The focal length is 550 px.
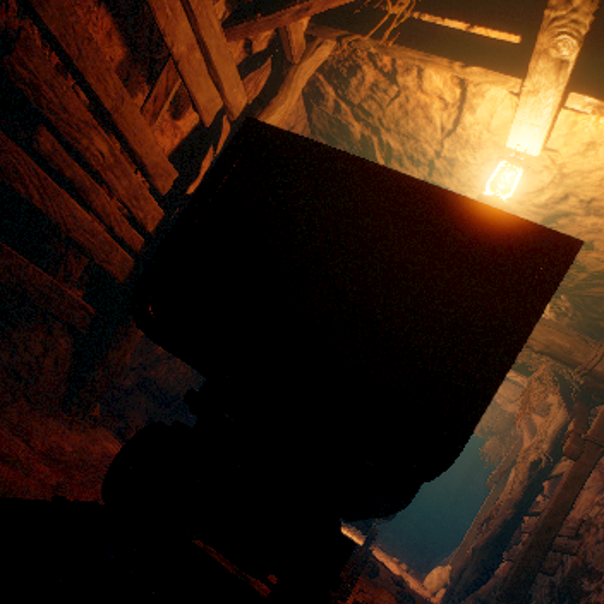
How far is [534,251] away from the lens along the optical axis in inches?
60.1

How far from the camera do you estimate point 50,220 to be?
360 cm

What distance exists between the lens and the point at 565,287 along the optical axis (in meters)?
7.24

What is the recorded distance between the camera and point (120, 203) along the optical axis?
13.7ft

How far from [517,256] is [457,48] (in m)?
3.65

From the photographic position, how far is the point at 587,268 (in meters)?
6.73

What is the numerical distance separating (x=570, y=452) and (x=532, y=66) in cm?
472

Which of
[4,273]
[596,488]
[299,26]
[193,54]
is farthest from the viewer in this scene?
[596,488]

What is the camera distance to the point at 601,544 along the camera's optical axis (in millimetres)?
6354

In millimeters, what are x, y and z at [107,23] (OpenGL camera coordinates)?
(-1349, 1879, -3742)

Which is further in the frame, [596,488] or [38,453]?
[596,488]

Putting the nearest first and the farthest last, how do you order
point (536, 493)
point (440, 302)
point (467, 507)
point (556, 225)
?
point (440, 302) < point (556, 225) < point (536, 493) < point (467, 507)

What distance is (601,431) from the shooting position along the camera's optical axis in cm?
711

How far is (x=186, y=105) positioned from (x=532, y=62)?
2.58 meters

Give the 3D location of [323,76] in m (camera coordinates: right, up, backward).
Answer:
(0.16, 2.43, -6.35)

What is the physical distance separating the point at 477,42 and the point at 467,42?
7cm

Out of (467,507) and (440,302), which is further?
(467,507)

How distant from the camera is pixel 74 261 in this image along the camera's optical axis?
13.3 feet

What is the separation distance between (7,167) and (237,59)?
2645 mm

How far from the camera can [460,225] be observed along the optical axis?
1.58 m

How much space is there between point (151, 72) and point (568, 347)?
226 inches

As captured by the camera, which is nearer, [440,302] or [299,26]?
[440,302]

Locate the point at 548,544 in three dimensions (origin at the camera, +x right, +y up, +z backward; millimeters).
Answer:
(2815, -2876, -6725)
